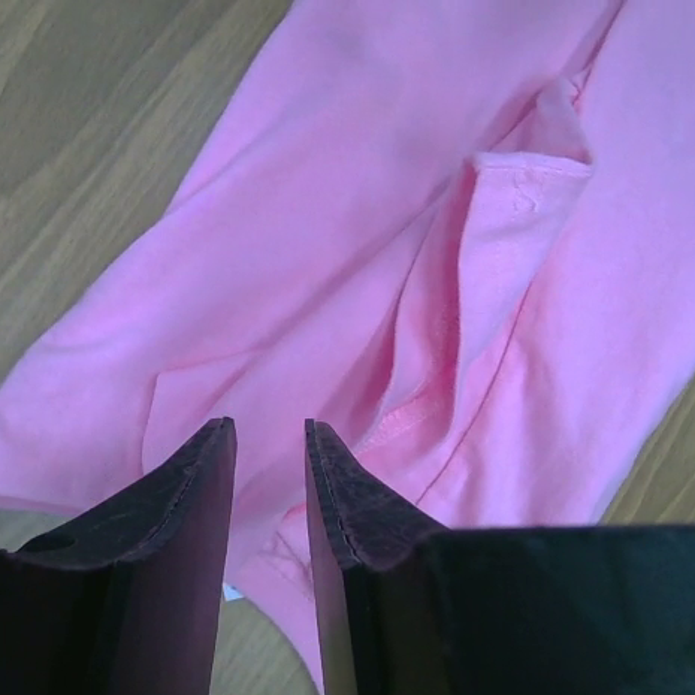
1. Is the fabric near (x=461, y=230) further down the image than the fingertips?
no
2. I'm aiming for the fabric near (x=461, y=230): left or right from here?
right
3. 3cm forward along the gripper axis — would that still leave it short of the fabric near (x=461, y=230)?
yes
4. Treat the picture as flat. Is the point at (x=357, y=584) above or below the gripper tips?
below
